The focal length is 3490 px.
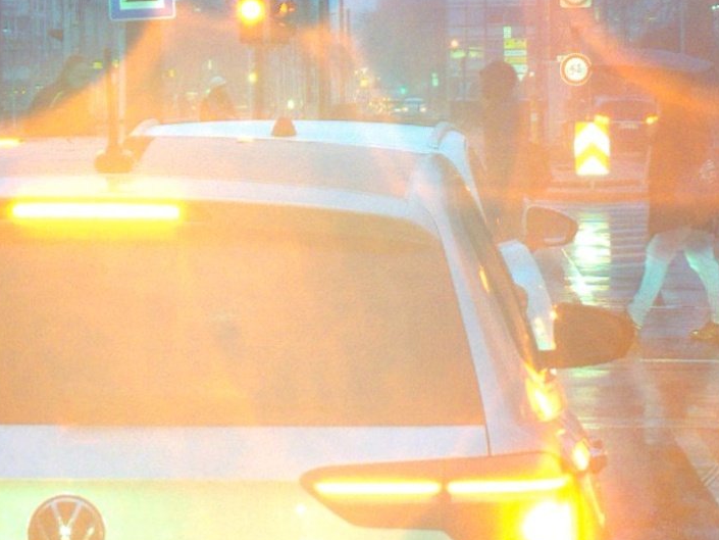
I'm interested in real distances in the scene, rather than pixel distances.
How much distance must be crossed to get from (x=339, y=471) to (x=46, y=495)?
1.42 feet

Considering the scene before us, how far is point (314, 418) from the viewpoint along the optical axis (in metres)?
5.18

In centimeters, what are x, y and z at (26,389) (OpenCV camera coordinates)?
(-49, 18, 520)

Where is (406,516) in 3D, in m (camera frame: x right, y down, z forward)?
(0.07, 0.36, 5.21)

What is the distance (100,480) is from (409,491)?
46 cm

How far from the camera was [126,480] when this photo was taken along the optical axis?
519 cm

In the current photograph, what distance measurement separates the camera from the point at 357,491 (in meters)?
5.22

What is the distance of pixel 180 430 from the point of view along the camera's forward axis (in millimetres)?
5225

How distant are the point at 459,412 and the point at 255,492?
32cm

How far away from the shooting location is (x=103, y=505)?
5.18 m

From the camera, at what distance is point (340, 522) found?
5.20m

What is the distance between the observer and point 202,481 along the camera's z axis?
5171mm

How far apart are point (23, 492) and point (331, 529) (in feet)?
1.50

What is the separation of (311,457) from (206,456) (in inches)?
6.1

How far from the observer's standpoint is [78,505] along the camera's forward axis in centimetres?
518

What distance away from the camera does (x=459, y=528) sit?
5215 mm

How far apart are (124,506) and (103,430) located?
0.13m

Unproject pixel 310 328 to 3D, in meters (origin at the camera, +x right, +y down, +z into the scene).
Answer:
(-0.07, 0.09, 5.21)
